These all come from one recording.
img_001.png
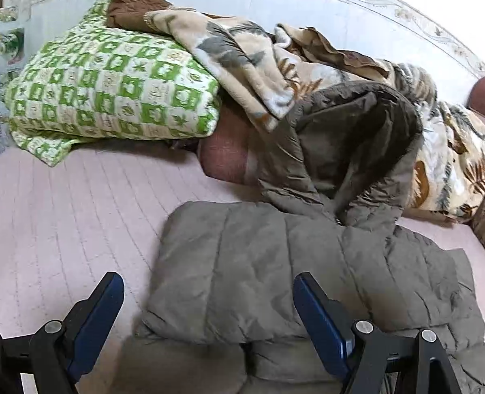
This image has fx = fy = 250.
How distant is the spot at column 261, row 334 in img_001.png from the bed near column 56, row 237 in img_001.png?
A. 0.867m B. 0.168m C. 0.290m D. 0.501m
C. 0.290m

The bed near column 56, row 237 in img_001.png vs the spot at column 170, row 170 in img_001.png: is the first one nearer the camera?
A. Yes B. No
A. Yes

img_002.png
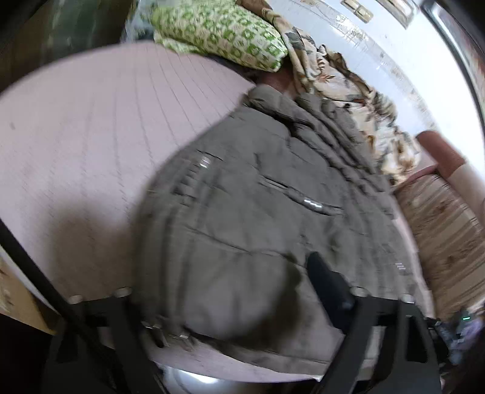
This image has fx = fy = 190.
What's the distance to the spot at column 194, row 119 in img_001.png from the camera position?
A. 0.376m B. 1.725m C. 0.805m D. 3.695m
A. 0.376m

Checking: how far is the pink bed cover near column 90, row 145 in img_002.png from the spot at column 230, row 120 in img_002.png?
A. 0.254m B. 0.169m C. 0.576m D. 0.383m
B. 0.169m

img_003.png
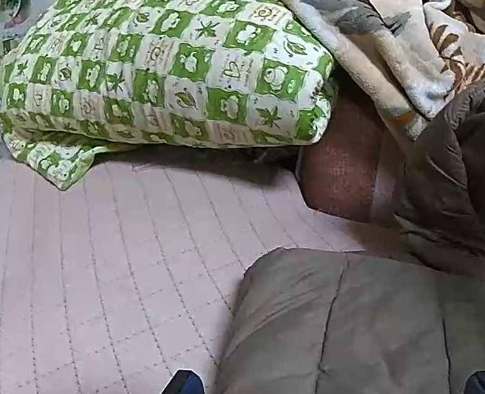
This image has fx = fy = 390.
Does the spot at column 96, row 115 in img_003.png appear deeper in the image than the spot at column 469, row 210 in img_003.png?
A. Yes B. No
A. Yes

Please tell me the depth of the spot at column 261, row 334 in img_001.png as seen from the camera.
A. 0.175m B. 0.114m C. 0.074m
A. 0.175m

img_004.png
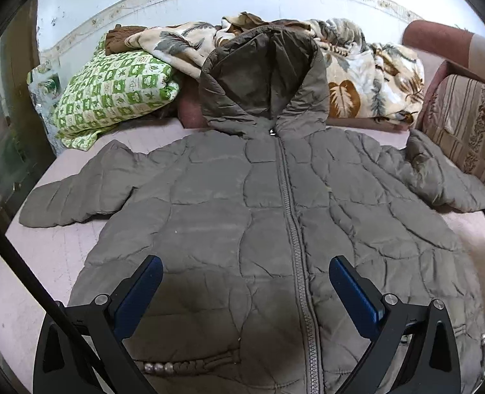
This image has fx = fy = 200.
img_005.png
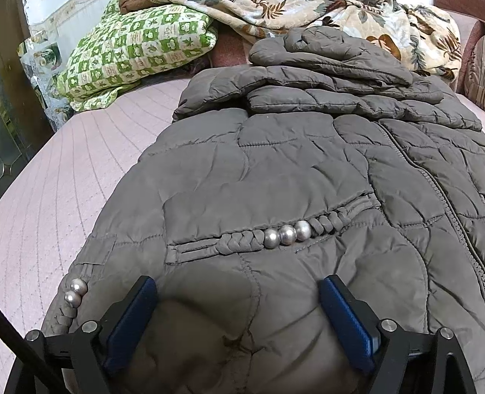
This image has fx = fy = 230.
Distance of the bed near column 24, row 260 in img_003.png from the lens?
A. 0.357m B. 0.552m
A. 0.357m

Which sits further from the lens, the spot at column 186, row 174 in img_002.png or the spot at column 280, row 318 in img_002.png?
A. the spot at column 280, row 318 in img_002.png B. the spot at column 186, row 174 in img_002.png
B. the spot at column 186, row 174 in img_002.png

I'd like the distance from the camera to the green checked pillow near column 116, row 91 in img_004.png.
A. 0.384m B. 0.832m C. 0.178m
A. 0.384m

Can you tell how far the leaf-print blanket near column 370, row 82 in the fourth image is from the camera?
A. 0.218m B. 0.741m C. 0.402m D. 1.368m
C. 0.402m

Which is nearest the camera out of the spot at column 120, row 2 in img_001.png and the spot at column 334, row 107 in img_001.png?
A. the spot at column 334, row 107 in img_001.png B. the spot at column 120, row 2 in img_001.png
A. the spot at column 334, row 107 in img_001.png

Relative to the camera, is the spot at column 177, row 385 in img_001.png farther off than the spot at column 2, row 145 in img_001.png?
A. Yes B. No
B. No

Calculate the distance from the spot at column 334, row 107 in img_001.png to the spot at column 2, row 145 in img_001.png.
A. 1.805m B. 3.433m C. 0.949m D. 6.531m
C. 0.949m

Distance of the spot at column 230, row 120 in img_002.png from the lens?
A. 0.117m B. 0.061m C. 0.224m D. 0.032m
C. 0.224m

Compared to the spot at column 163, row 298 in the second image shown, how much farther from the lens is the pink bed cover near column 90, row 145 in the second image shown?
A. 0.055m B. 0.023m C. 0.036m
A. 0.055m

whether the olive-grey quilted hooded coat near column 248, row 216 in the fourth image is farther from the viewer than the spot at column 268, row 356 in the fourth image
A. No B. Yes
B. Yes

